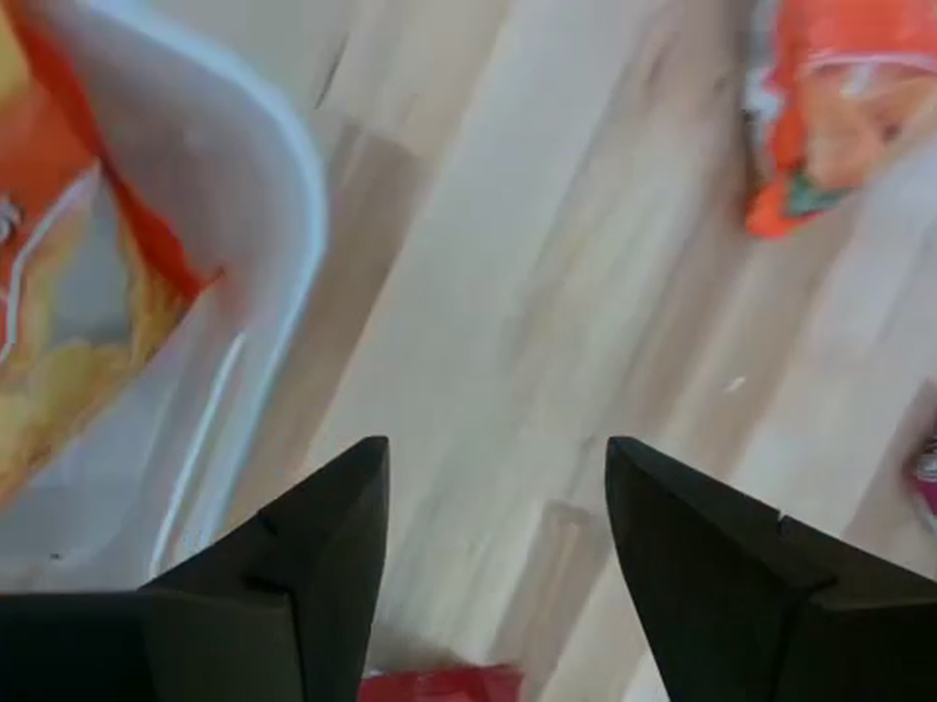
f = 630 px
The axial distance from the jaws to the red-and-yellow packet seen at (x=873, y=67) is 11.8 cm.
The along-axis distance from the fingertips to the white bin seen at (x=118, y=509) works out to 5.8 cm.
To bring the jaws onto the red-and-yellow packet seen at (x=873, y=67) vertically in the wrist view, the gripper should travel 7.4 cm up.
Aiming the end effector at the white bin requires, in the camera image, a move down.
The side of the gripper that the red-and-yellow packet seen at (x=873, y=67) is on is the right.
